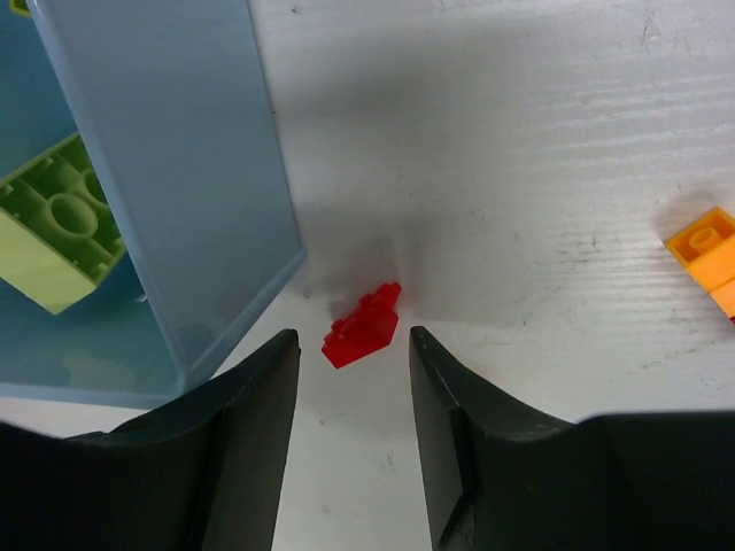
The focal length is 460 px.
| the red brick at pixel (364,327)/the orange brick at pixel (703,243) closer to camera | orange brick |
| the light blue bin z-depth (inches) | 4 |
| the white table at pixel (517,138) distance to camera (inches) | 5 |
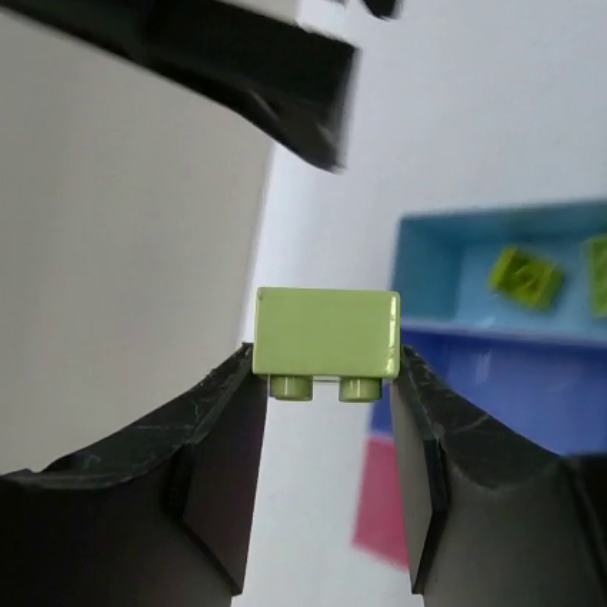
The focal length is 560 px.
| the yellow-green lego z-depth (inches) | 5 |
